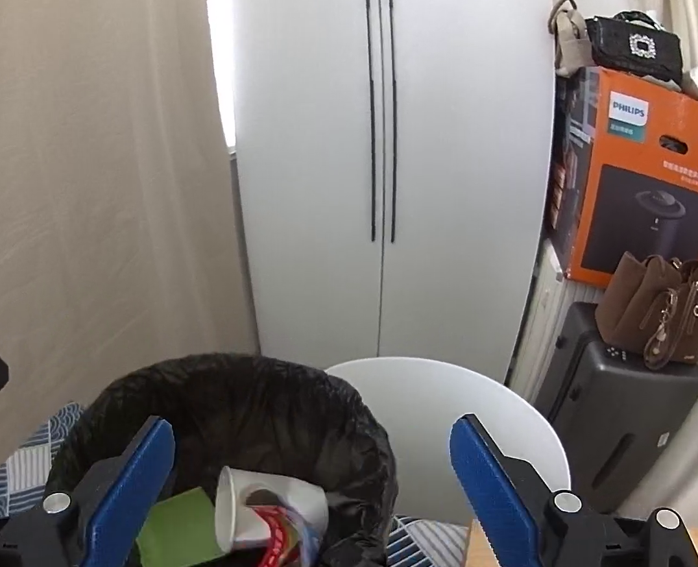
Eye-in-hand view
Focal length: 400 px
**Question:** Which sits closer to the camera, point (475, 84) or point (379, 304), in this frame? Answer in a sentence.
**Answer:** The nearer to the camera, of point (475, 84) and point (379, 304), is point (475, 84).

**Question:** Now find how far point (96, 305) is from point (379, 304). Round it. Answer in a sentence.
**Answer:** Taking depth into account, point (379, 304) and point (96, 305) are 36 inches apart.

**Question:** Report the depth value at point (293, 132). Round it. Answer in a sentence.
**Answer:** From where the picture was taken, point (293, 132) is about 47 inches away.

**Question:** Could you estimate how far point (246, 80) is from the camera? Round it. Answer in a sentence.
**Answer:** Point (246, 80) sits 45 inches from the camera.

**Question:** I wonder if point (397, 110) is further away from the camera than point (96, 305).
**Answer:** yes

**Question:** the depth at point (121, 133)? Round it. Answer in a sentence.
**Answer:** The photo places point (121, 133) at a depth of 30 inches.

